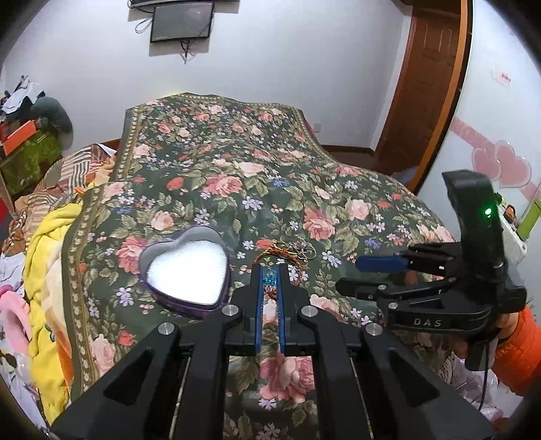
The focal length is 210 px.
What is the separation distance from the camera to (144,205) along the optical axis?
0.928ft

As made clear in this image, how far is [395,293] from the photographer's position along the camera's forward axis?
0.129m

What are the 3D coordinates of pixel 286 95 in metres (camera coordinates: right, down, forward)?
(0.128, -1.017, 1.504)

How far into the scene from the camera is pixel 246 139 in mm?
667

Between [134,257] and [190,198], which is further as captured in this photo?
[190,198]

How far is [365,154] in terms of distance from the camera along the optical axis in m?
2.244

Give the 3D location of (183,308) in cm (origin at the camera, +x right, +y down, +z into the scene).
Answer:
(-8.4, 8.5, 17.1)

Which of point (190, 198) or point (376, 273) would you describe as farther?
point (190, 198)

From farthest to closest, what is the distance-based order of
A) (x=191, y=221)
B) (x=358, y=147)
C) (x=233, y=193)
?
(x=358, y=147) > (x=233, y=193) > (x=191, y=221)

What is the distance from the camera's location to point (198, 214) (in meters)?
0.279

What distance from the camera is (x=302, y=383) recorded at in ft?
0.466

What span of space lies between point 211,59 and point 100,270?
4.915 ft

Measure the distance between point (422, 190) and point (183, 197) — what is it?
1.442 m

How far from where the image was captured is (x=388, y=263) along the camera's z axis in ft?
0.615

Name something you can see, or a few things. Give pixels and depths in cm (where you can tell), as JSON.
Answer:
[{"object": "wooden door", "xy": [426, 84], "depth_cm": 120.9}, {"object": "turquoise bead", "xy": [269, 280]}, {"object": "purple heart-shaped tin", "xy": [187, 267], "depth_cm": 20.3}]

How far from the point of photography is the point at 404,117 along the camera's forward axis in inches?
63.89

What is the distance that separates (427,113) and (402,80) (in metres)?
0.510

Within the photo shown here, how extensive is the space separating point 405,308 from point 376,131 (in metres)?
2.535
